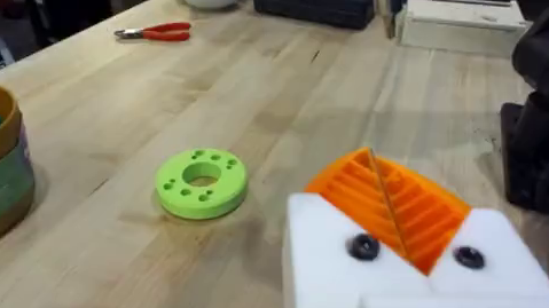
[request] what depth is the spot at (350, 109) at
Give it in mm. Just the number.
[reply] 552
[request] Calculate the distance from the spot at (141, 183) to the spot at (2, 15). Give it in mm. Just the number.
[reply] 3544
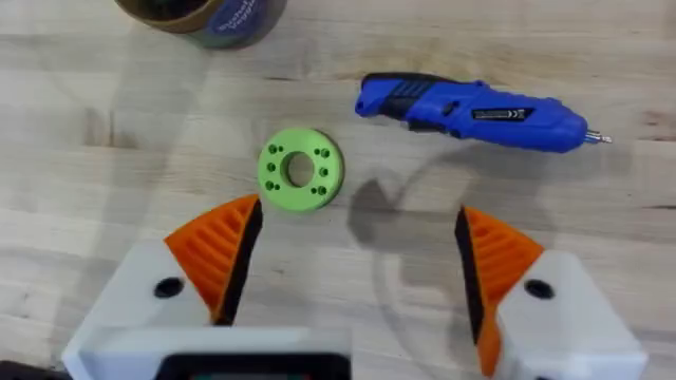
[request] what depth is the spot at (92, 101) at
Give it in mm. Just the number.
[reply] 482
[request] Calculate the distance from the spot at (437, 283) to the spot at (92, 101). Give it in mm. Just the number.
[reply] 466
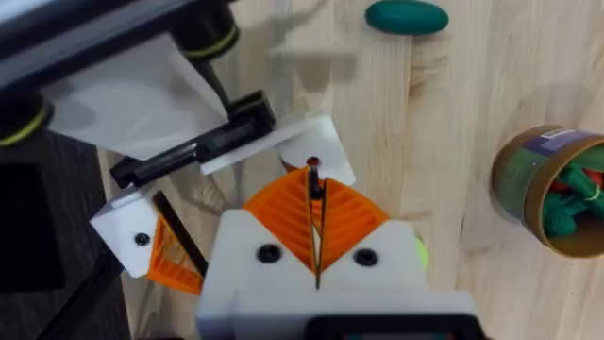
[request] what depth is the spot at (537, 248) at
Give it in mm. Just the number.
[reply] 496
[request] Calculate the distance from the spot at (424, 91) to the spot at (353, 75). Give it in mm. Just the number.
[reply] 89
